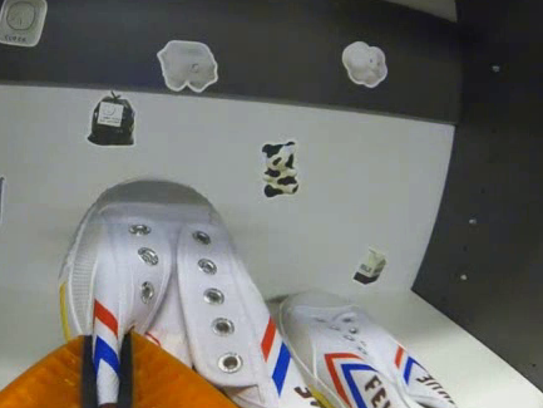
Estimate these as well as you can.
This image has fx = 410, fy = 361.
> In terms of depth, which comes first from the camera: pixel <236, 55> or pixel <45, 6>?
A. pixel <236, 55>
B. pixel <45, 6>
B. pixel <45, 6>
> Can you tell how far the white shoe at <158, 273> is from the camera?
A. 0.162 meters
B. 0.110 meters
A. 0.162 meters
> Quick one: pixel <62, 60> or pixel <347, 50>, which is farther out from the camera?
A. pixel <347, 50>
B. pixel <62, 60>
A. pixel <347, 50>
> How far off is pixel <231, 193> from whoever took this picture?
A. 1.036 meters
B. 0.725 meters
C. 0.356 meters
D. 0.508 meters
C. 0.356 meters
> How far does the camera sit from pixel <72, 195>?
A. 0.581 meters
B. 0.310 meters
B. 0.310 meters
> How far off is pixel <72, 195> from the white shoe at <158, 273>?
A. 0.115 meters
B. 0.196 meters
B. 0.196 meters
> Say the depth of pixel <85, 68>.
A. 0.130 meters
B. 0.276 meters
B. 0.276 meters
